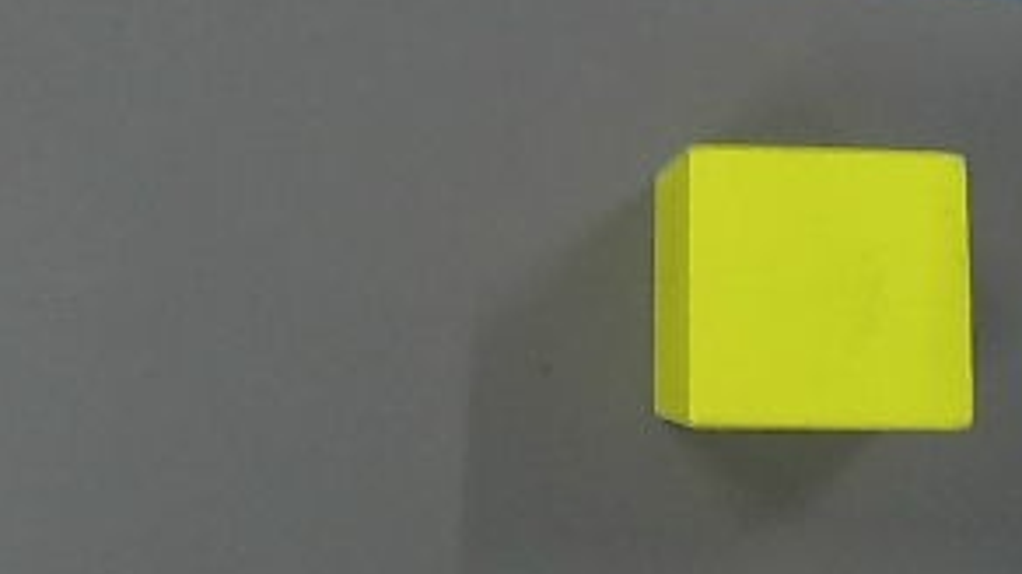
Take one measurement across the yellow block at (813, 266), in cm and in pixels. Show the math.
True span: about 4.9 cm
Edges: (813, 148), (813, 428)
Span in pixels = 428 - 148 = 280 px
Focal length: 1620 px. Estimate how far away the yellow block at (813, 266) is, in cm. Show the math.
Depth = focal length * true span / span in pixels = 1620 * 4.9 / 280 = 28.4 cm
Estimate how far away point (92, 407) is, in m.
0.337
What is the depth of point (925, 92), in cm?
35.5
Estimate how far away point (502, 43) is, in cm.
35.2
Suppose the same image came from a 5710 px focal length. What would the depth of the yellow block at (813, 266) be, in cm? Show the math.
Depth = focal length * true span / span in pixels = 5710 * 4.9 / 280 = 99.9 cm
